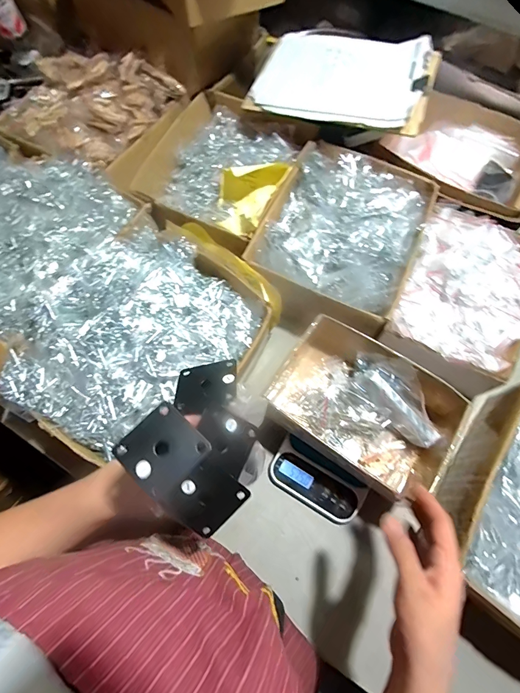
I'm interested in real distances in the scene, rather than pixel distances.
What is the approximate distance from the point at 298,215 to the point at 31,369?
490 mm

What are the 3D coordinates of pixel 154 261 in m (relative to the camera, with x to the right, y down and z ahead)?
(-0.170, -0.137, 0.576)

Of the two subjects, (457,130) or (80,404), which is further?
(457,130)

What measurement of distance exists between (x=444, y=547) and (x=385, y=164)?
2.021 ft

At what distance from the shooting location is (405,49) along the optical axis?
26.13 inches

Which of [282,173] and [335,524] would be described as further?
[282,173]

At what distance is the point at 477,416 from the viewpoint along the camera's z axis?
1.948 feet

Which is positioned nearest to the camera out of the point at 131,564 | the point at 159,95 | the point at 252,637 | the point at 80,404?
the point at 252,637

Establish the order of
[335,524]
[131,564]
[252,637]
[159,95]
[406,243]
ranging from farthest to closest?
[159,95], [406,243], [335,524], [131,564], [252,637]

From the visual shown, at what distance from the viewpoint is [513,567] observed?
0.435 metres

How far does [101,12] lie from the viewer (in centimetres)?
69.8

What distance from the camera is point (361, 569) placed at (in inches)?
20.22

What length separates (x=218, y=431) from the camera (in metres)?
0.293

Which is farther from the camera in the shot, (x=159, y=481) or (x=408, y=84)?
(x=408, y=84)

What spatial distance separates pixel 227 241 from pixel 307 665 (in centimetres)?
59.6

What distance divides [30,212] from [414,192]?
65.5 centimetres

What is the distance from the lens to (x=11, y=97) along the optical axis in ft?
2.259

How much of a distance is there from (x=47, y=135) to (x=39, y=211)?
0.181 meters

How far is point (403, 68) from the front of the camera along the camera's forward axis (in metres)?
0.652

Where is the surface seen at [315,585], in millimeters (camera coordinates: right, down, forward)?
(79, 339, 506)

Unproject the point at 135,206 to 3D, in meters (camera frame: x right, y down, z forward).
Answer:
(-0.211, -0.237, 0.603)

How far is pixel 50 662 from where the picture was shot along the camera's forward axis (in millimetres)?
194

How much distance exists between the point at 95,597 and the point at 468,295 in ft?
1.990
